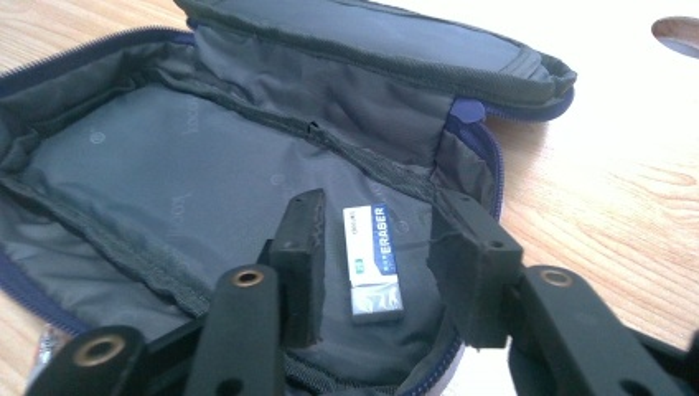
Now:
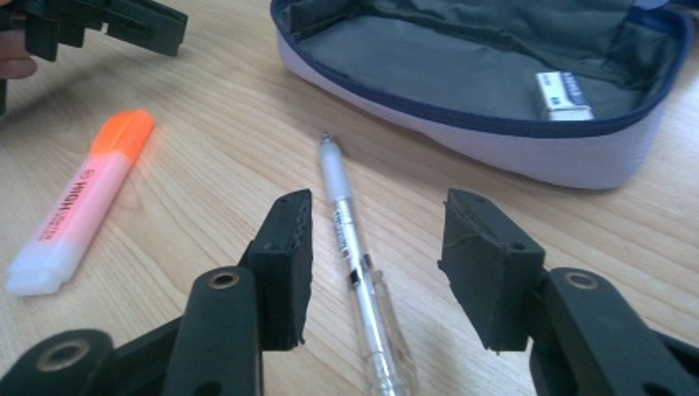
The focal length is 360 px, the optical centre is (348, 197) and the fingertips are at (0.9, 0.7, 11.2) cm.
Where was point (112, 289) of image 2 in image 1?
out of view
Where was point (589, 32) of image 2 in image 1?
[410, 135]
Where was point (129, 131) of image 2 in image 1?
out of view
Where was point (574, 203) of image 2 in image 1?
out of view
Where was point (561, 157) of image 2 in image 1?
out of view
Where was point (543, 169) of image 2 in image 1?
out of view
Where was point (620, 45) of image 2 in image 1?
[443, 157]
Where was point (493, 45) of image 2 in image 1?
[307, 137]
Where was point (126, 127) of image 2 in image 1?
out of view
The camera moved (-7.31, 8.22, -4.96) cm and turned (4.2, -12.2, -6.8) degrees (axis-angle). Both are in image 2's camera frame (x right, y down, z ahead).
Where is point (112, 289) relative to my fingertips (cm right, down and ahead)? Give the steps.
Same point in image 1: out of view, so can't triangulate
Depth by eye ≈ 15.9 cm
Right of the camera = (x − centre x) × depth ÷ focal length = (112 − 348) × 15.9 ÷ 360 = -10.4 cm
Down from the camera = (y − centre y) × depth ÷ focal length = (289 − 197) × 15.9 ÷ 360 = 4.1 cm
Offset = (right, down, depth) − fingertips = (-10.4, 4.1, 15.9) − (0.9, 0.7, 11.2) = (-11.3, 3.4, 4.7) cm
Between the fingers? no
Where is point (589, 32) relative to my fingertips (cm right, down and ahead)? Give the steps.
Same point in image 1: (410, 135)
Lens distortion: small
Without the rotation = (410, 135) rotated by (-4.2, 12.2, 6.8) degrees = (498, 172)
Disparity in y = 172 − 32 = 140 px
Pixels from centre = 172 − 197 = -25 px
Depth = (focal length × move down − pixels from centre × move ahead) ÷ disparity = (360 × 8.22 − (-25) × (-4.96)) ÷ 140 = (2959.2 − 124) ÷ 140 = 2835.2 ÷ 140 = 20.3 cm
Right of the camera = (x − centre x) × depth ÷ focal length = (589 − 348) × 20.3 ÷ 360 = 13.6 cm
Down from the camera = (y − centre y) × depth ÷ focal length = (32 − 197) × 20.3 ÷ 360 = -9.3 cm
Offset = (right, down, depth) − fingertips = (13.6, -9.3, 20.3) − (0.9, 0.7, 11.2) = (12.7, -10.0, 9.1) cm
Between the fingers? no
